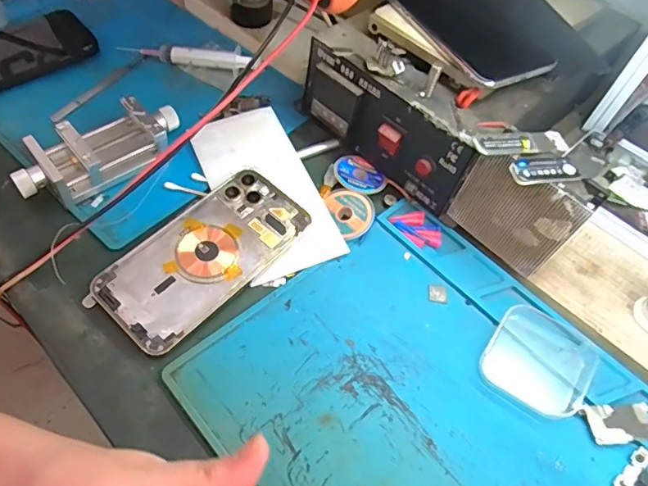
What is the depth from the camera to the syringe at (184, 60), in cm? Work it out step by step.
Edges: (118, 47), (247, 64)
Real size across the line of sight ≈ 13.1 cm
Size in pixels = √((247 − 118)² + (64 − 47)²) = 130 px
Focal length ≈ 500 px
Depth = focal length × real size ÷ size in pixels = 500 × 13.1 ÷ 130 = 50.4 cm
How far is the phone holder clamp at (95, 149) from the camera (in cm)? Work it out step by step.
Edges: (15, 186), (179, 118)
Real size across the line of sight ≈ 14.6 cm
Size in pixels = √((179 − 15)² + (186 − 118)²) = 178 px
Depth = focal length × real size ÷ size in pixels = 500 × 14.6 ÷ 178 = 41.0 cm
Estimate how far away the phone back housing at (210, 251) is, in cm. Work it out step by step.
Edges: (119, 326), (278, 189)
Real size across the line of sight ≈ 15.6 cm
Size in pixels = √((278 − 119)² + (326 − 189)²) = 210 px
Depth = focal length × real size ÷ size in pixels = 500 × 15.6 ÷ 210 = 37.1 cm
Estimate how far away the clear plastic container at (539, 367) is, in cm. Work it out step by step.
Edges: (493, 333), (587, 391)
Real size across the line of sight ≈ 7.5 cm
Size in pixels = √((587 − 493)² + (391 − 333)²) = 110 px
Depth = focal length × real size ÷ size in pixels = 500 × 7.5 ÷ 110 = 34.1 cm
